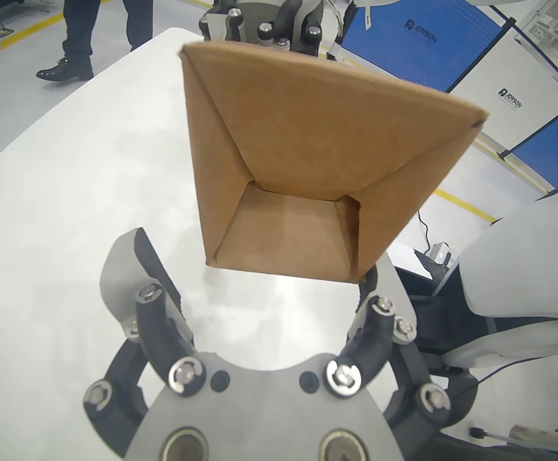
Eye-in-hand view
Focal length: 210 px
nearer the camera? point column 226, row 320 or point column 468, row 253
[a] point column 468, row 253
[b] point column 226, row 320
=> b
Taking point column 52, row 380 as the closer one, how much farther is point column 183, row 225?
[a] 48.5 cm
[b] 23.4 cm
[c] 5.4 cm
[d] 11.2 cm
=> d
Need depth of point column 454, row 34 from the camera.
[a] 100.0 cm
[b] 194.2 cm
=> b
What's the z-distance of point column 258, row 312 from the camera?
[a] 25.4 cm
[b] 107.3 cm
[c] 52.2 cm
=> a
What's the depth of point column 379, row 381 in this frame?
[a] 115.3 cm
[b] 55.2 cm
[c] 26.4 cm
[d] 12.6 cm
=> c
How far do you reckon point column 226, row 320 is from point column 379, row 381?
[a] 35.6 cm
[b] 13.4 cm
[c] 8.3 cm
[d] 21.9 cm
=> d
